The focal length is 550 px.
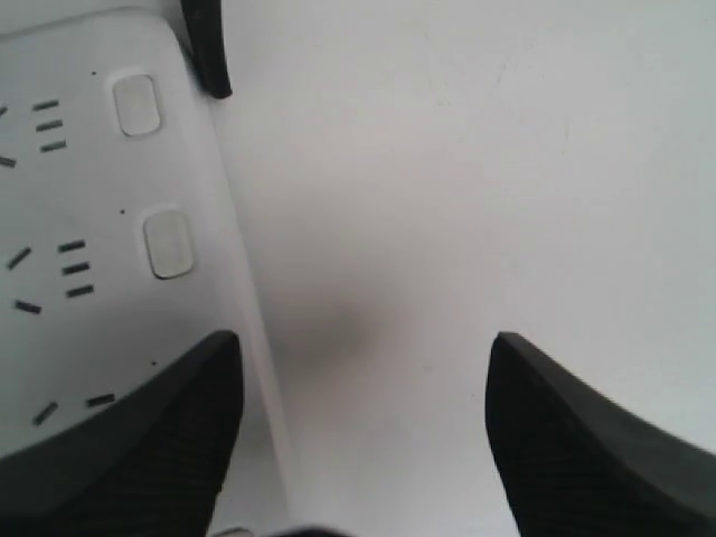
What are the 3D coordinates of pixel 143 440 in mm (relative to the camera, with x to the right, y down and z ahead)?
(-28, 25, 73)

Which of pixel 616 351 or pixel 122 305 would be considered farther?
pixel 616 351

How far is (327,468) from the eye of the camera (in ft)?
0.535

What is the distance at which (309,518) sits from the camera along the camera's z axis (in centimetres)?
16.0

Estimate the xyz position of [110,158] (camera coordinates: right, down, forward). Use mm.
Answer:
(-68, -24, 154)

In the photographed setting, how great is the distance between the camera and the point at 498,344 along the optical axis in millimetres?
112

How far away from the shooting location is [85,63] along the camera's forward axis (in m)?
0.159

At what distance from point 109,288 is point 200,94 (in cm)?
6.5

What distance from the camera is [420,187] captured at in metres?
0.180

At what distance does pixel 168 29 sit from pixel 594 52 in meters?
0.139

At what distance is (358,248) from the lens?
0.176 metres

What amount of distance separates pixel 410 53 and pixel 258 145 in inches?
2.38

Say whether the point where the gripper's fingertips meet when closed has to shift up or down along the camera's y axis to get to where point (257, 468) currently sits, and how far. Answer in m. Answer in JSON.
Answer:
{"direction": "down", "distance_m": 0.023}

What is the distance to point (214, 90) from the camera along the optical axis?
16.9 cm

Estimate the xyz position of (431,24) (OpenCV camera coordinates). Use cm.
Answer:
(2.6, -7.6, 19.1)

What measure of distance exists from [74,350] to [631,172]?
0.571 feet

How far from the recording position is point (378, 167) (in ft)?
0.593

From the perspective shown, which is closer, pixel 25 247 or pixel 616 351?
pixel 25 247

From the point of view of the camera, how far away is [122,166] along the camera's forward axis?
154 mm

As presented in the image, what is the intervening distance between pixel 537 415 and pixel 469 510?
0.277 ft

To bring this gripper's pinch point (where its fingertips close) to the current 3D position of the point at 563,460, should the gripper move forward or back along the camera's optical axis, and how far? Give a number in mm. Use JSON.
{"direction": "back", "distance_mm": 38}

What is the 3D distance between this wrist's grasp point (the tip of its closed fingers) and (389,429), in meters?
0.051

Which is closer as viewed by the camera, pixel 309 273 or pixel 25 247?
pixel 25 247

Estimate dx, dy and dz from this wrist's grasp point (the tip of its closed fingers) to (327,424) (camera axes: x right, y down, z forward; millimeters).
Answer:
(-10, 20, 45)

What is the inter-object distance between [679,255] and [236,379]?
0.467 ft
